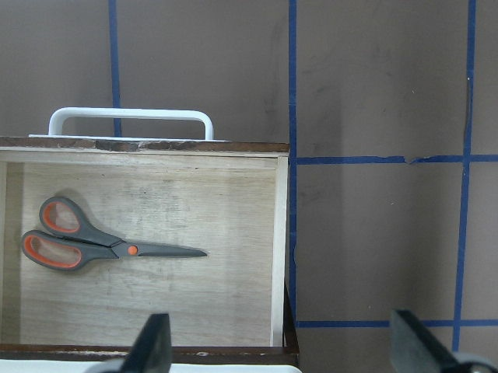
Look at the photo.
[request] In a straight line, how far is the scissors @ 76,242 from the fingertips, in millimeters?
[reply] About 309 mm straight-line.
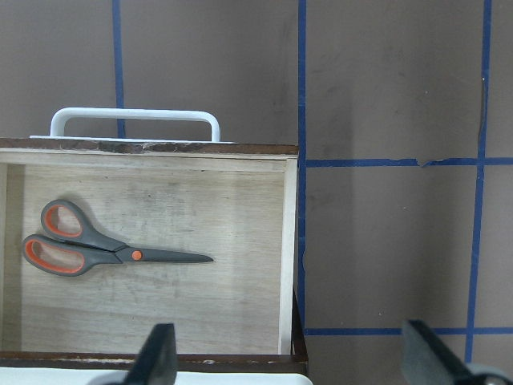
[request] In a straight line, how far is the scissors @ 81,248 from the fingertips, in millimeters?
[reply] About 311 mm straight-line.
